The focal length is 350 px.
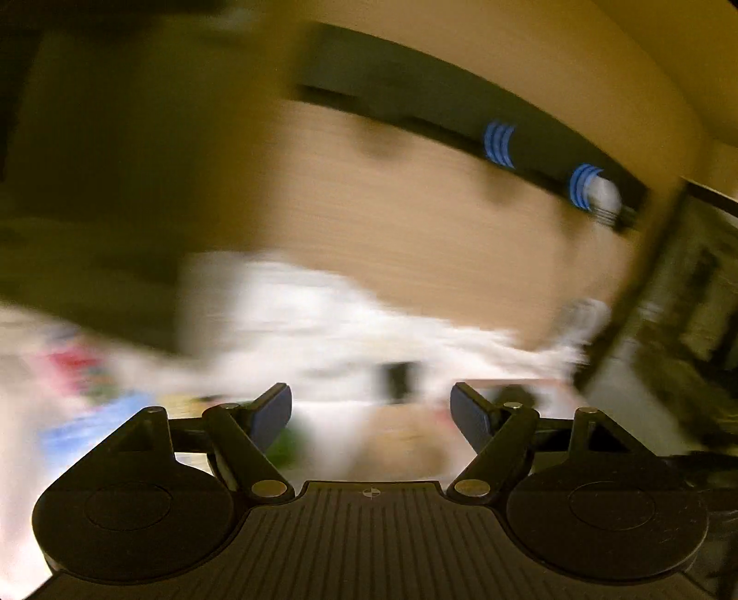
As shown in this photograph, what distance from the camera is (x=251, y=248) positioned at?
362mm

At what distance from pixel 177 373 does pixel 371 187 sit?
11.29 inches

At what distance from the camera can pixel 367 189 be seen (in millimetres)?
361

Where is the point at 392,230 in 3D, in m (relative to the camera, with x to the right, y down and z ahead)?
(0.025, -0.085, 0.387)

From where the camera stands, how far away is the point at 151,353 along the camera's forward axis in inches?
11.88

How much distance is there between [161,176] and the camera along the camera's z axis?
0.682 feet

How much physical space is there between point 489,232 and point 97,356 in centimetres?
46.2

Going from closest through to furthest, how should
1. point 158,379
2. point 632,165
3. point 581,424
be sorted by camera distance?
point 581,424 < point 158,379 < point 632,165

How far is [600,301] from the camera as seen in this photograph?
1.583 feet

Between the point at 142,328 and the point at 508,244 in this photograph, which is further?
the point at 508,244

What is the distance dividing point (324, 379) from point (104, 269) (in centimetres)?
25.1

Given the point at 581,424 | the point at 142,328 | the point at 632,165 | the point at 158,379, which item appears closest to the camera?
the point at 581,424

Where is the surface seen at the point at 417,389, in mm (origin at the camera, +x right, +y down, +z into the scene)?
(51, 93, 367)

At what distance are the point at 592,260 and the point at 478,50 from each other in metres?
0.343

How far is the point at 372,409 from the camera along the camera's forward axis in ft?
1.207

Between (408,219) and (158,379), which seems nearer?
(158,379)

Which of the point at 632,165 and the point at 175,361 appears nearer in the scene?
the point at 175,361

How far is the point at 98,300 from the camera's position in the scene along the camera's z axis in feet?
0.753

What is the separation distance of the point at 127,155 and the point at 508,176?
394 mm

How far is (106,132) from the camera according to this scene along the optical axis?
178 mm

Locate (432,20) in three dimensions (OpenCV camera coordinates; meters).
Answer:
(0.065, -0.300, 0.265)

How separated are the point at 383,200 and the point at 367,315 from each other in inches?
5.18

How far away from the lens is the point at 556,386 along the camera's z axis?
449 mm
